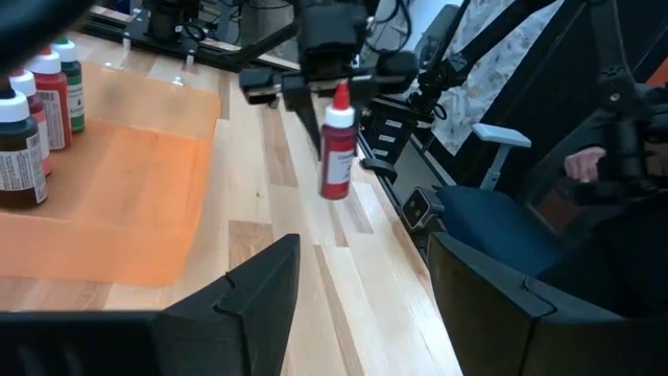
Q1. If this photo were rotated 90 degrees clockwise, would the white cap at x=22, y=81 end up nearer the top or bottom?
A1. top

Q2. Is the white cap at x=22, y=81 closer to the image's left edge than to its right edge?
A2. yes

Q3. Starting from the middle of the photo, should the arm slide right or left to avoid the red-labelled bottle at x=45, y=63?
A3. right

